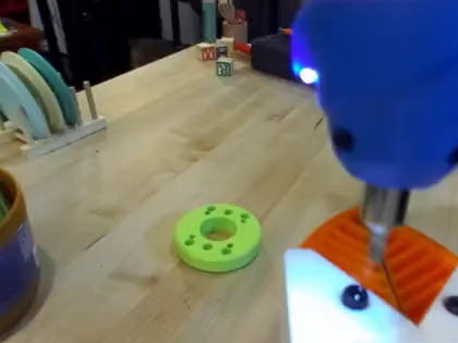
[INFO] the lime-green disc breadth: 8.4 cm
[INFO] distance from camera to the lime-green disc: 42.2 cm
